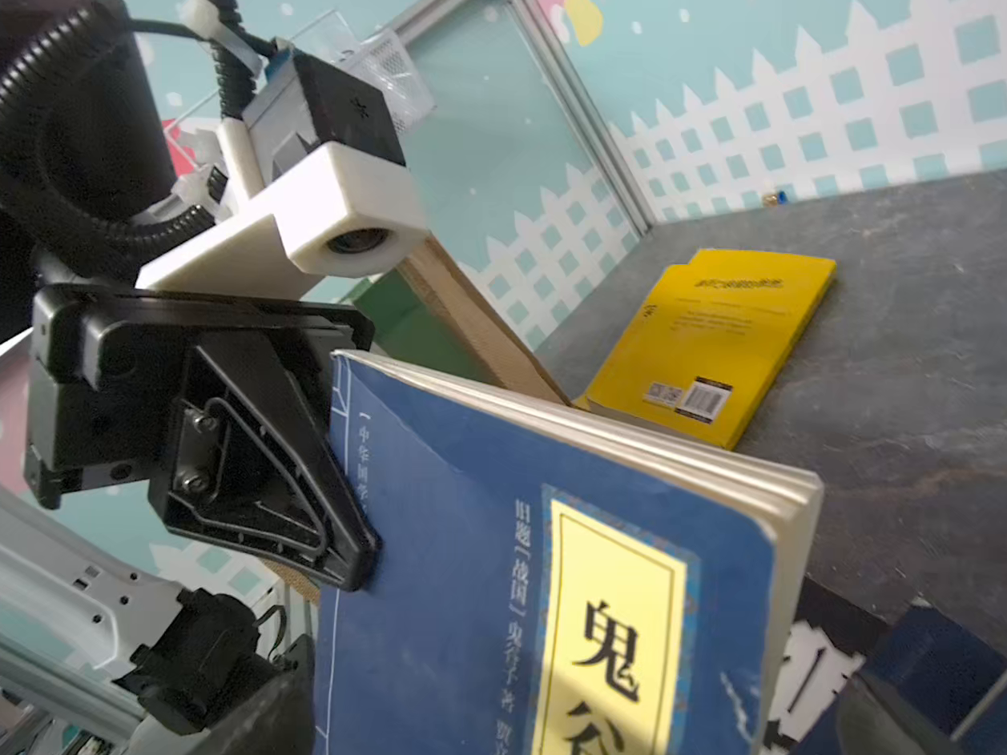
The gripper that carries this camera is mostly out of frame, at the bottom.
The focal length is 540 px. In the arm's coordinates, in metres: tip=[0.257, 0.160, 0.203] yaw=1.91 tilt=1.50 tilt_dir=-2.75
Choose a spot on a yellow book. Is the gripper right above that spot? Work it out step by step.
Yellow book: at (690, 370)
Spot straight below the gripper: (621, 753)
Offset right in the picture ≈ 0.010 m
Offset up in the picture ≈ 0.356 m
Picture right, in the arm's axes = (cos(yaw), sin(yaw)) = (cos(1.91), sin(1.91)) = (-0.333, 0.943)
Picture up, in the arm's axes = (-sin(yaw), cos(yaw)) = (-0.943, -0.333)
Move = offset right * picture right + offset up * picture up = 0.010 * (-0.333, 0.943) + 0.356 * (-0.943, -0.333) = (-0.339, -0.109) m
New position = tip + move = (0.257, 0.160) + (-0.339, -0.109) = (-0.082, 0.051) m
Distance to move = sqrt((-0.339)^2 + (-0.109)^2) = 0.356 m
Lined up (within 0.02 m)? 0.356 >= 0.02, so no
